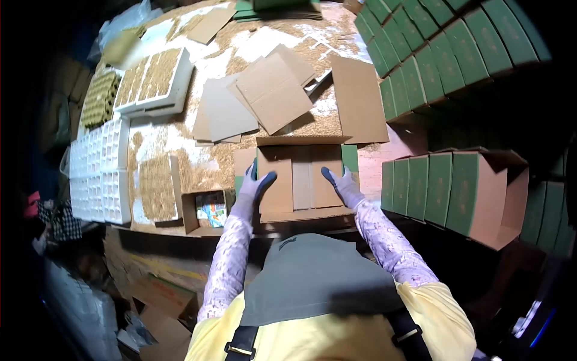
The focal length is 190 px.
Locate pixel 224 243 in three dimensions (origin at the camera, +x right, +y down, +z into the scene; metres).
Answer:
(-0.180, 0.140, 0.387)

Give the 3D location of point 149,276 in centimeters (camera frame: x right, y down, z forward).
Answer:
(-150.8, 92.2, 117.2)

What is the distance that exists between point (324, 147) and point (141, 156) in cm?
76.3

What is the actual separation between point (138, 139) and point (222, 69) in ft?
1.584

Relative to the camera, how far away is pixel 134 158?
0.552 metres

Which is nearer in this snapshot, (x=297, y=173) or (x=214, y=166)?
(x=297, y=173)

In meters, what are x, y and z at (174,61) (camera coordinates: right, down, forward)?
(-0.467, -0.446, 0.442)

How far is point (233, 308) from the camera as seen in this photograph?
0.808 feet

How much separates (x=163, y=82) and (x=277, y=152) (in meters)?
0.504

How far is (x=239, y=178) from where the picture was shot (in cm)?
57.6

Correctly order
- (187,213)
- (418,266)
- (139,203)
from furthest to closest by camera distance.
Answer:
(139,203) → (187,213) → (418,266)

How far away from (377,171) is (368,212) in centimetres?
32.8

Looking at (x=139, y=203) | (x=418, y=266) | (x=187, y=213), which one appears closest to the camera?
(x=418, y=266)

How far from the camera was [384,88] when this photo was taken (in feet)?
2.237

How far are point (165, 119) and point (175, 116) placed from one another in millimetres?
54

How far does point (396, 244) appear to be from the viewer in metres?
0.365

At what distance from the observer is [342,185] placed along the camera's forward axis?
1.677 feet

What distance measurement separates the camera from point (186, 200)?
1.653ft

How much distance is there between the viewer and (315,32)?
655mm

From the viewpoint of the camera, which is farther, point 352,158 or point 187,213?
point 352,158

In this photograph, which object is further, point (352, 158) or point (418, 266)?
point (352, 158)

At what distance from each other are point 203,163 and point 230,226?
33.1cm

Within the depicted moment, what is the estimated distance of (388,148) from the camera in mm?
719
